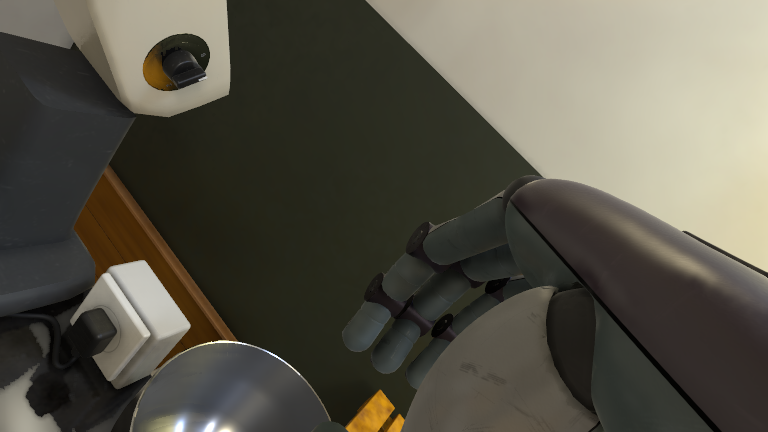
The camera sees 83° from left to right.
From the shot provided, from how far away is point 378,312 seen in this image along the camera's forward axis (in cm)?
18.5

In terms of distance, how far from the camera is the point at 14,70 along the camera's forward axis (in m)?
0.39

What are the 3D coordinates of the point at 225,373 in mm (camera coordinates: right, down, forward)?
(-170, 169, 470)

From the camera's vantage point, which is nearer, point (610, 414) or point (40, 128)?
point (610, 414)

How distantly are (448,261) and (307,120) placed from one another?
2.997 ft

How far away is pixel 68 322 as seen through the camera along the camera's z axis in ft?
1.63

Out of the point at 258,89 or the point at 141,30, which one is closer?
the point at 141,30

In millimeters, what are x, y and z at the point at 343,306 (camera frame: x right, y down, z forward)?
(-95, 213, 1029)

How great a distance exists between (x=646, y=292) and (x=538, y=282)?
0.03 meters

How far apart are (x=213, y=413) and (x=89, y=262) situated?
0.773 ft

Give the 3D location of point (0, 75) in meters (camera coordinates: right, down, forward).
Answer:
(-0.347, -0.127, 0.397)

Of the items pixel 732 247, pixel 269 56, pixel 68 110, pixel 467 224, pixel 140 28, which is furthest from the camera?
pixel 269 56

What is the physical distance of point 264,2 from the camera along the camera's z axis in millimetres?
1041

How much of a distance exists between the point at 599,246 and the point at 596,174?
0.80m

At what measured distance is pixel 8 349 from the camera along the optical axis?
0.44m

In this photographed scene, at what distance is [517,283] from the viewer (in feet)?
0.57

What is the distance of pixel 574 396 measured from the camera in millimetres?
76

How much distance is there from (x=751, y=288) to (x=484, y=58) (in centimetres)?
87.1

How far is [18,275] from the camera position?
1.503 ft

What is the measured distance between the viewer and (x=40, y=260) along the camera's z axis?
48.6cm

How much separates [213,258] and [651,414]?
1.22 meters

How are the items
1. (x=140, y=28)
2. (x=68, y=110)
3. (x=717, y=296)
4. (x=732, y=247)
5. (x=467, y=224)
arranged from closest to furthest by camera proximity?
(x=717, y=296) → (x=467, y=224) → (x=140, y=28) → (x=68, y=110) → (x=732, y=247)

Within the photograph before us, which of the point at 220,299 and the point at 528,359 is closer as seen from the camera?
the point at 528,359
